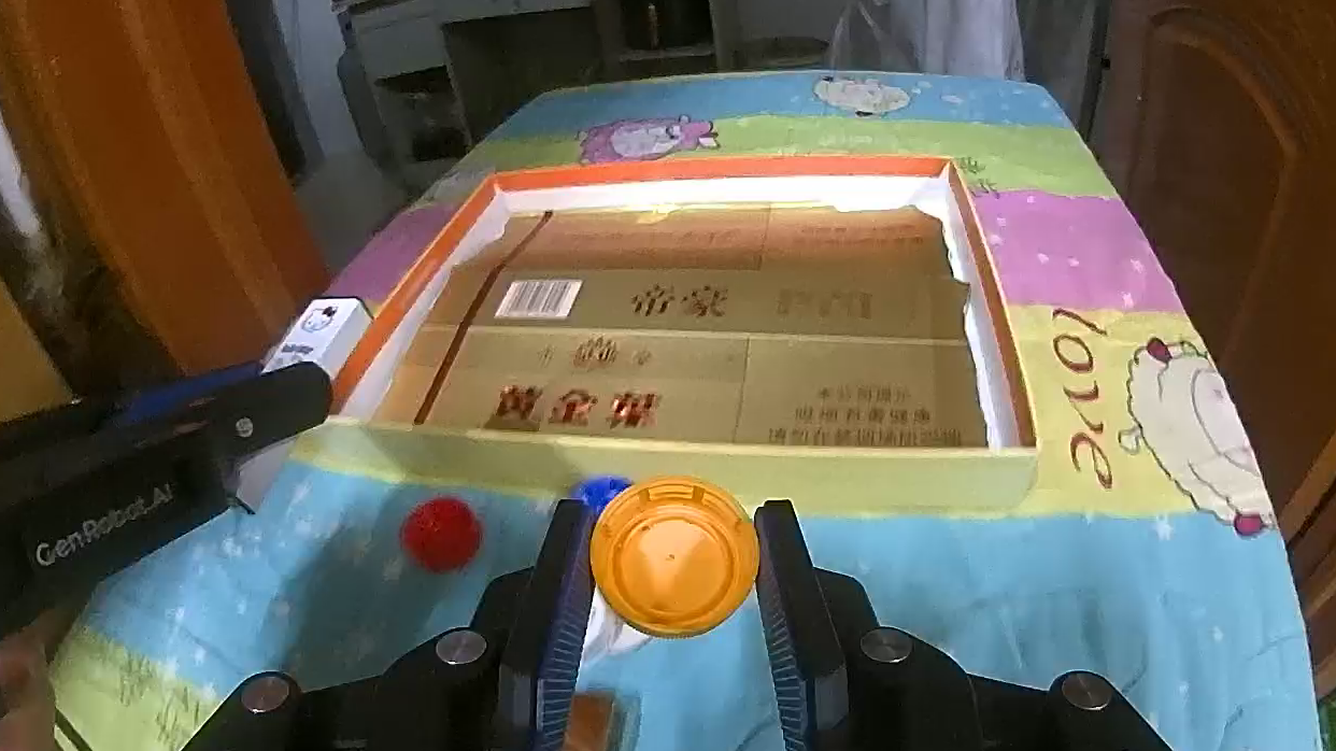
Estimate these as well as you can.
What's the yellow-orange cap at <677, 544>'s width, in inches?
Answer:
The yellow-orange cap at <677, 544> is approximately 1.2 in in width.
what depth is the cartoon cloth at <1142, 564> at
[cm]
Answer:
Measured from the camera, the cartoon cloth at <1142, 564> is 18.8 cm away.
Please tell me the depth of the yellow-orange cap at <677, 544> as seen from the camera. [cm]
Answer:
Looking through the camera, the yellow-orange cap at <677, 544> is about 11.5 cm away.
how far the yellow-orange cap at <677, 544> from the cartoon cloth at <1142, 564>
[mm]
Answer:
Straight-line distance, the yellow-orange cap at <677, 544> to the cartoon cloth at <1142, 564>: 187 mm.
